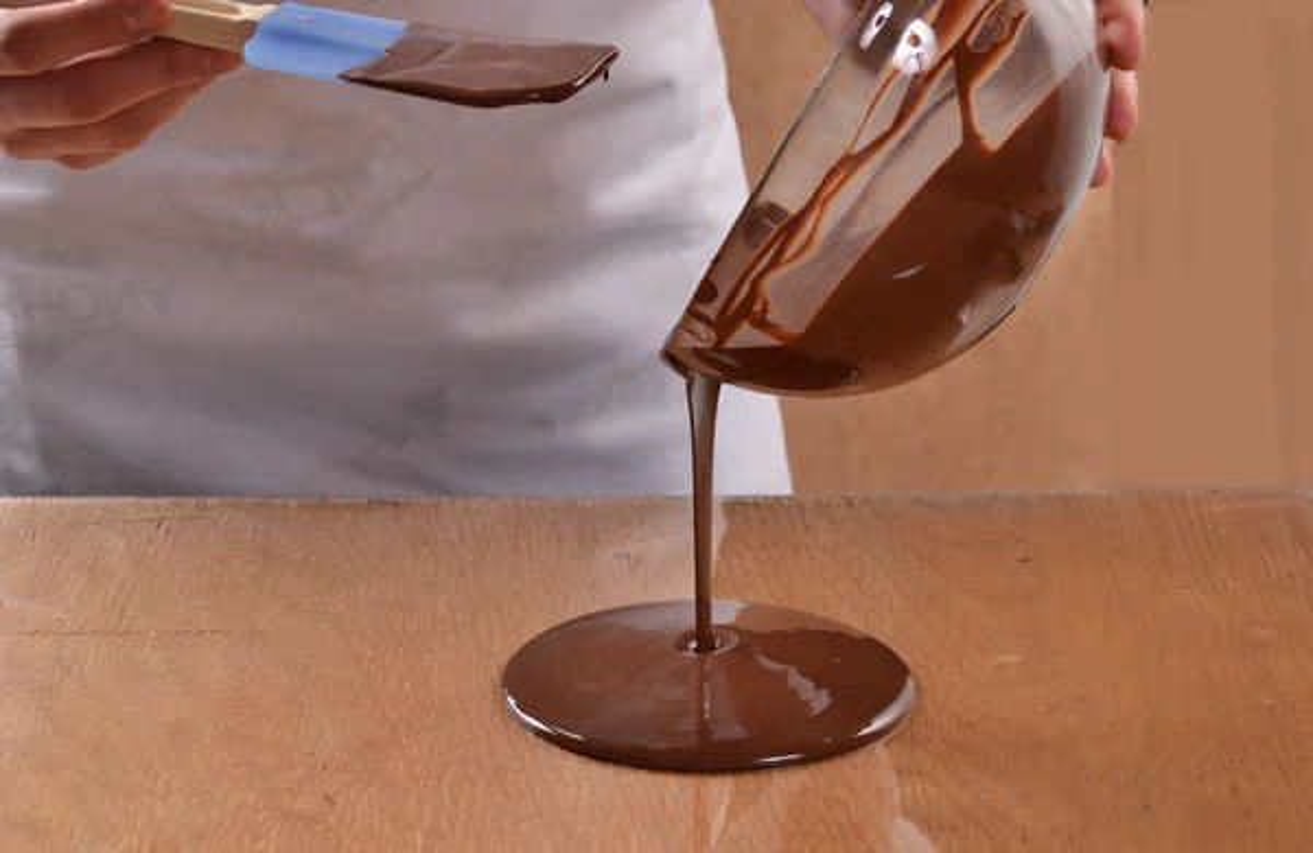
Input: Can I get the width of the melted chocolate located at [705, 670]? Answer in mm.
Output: roughly 190 millimeters
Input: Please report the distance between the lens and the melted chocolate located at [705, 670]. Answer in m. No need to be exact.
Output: roughly 1.36 meters
